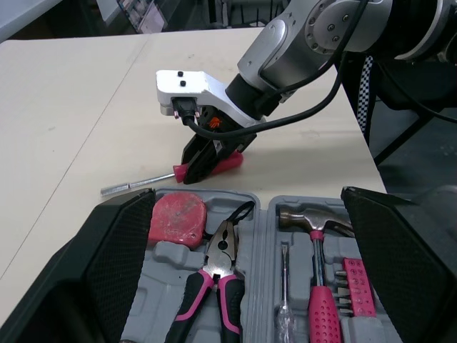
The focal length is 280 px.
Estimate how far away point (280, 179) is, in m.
0.32
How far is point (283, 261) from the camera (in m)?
0.24
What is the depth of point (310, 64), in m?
0.24
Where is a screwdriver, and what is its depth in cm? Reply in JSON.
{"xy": [233, 161], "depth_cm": 33.5}
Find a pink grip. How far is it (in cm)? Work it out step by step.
Location: (324, 324)
Opposite edges: (309, 315), (337, 313)
Size in pixels = √((337 - 309)² + (315 - 313)²) = 28 px
Real size ≈ 2.1 cm
Depth = focal length · real size / size in pixels = 280 · 2.1 / 28 = 21.0 cm
